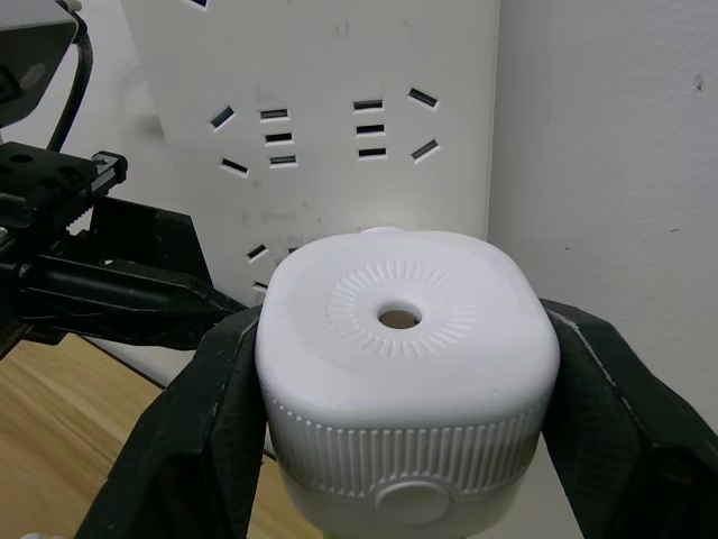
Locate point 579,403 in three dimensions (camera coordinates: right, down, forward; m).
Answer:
(0.037, 0.023, 0.073)

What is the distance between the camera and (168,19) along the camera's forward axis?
93 millimetres

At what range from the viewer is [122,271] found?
0.133 meters

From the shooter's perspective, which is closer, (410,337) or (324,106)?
(410,337)

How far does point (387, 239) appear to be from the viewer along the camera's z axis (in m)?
0.102

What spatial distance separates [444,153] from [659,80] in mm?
66

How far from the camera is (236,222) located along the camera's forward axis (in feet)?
0.403

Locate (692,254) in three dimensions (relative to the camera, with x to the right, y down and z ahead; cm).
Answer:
(10.4, -0.4, 13.6)

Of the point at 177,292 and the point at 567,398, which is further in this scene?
the point at 177,292

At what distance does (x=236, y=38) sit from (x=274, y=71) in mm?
10

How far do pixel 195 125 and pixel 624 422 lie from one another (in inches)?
4.17

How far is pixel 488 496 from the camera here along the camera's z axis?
0.250ft

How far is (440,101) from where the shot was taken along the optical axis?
0.103 m

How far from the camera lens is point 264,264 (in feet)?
0.426

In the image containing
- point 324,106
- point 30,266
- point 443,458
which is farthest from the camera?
point 30,266

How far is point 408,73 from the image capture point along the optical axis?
0.325ft

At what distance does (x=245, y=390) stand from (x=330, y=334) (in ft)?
0.056

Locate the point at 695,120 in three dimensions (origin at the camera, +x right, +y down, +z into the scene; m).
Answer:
(0.092, -0.040, 0.120)

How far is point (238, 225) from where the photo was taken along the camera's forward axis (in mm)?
123

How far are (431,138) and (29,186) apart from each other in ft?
0.386

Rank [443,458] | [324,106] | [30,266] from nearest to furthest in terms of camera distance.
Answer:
1. [443,458]
2. [324,106]
3. [30,266]

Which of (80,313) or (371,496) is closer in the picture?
(371,496)
